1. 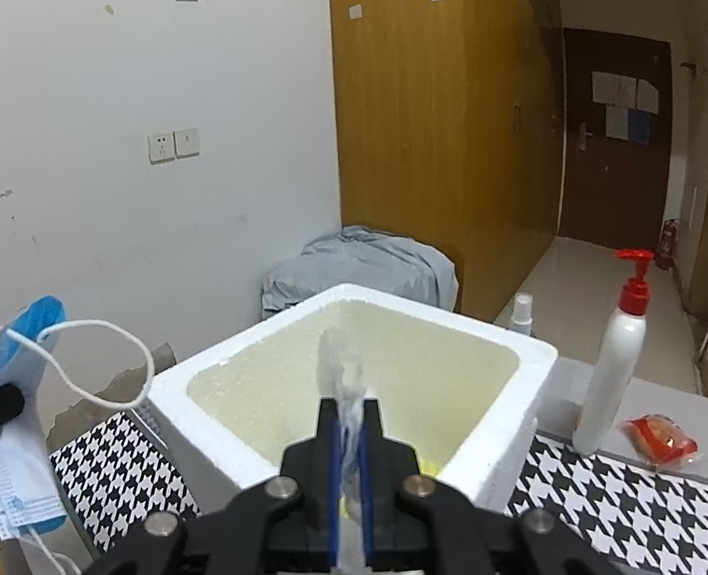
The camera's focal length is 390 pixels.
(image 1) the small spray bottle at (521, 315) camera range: 35 cm
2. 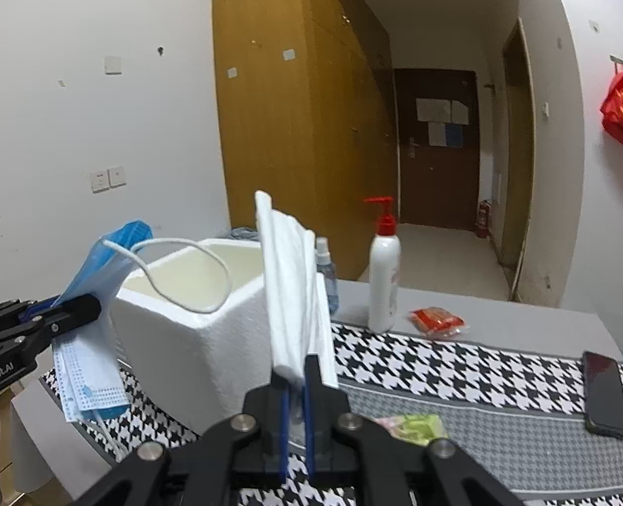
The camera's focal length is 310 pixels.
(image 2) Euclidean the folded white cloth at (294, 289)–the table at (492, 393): 33 cm
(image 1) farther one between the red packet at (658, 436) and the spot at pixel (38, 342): the red packet at (658, 436)
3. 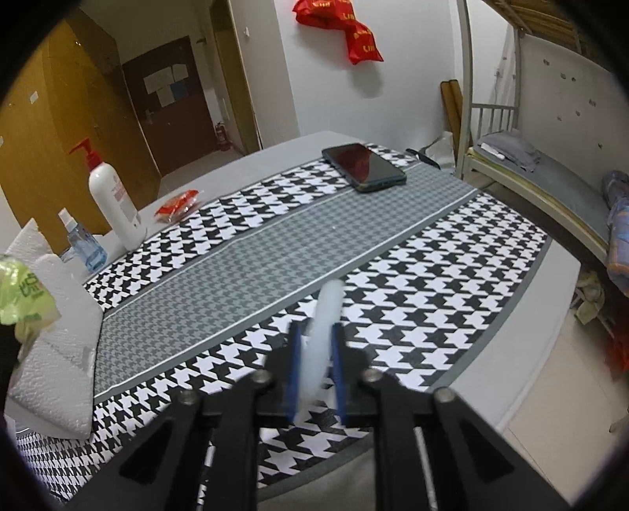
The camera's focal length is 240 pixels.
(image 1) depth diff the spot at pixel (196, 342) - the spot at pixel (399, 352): 100 cm
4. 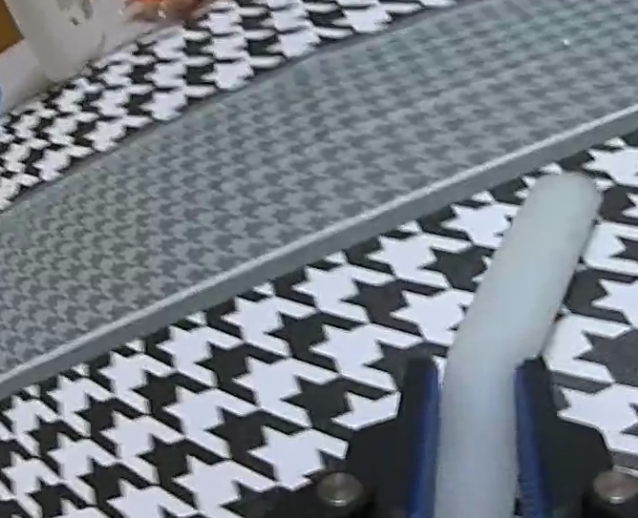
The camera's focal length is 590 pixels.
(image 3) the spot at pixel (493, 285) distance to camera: 17 cm
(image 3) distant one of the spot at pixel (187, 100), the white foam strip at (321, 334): the spot at pixel (187, 100)
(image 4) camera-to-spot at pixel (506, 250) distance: 15 cm
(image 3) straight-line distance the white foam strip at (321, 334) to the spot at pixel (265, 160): 41 cm
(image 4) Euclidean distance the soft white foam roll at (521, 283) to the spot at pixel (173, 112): 20 cm
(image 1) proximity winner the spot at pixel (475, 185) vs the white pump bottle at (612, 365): the white pump bottle at (612, 365)
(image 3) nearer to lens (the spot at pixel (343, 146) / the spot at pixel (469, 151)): the spot at pixel (343, 146)
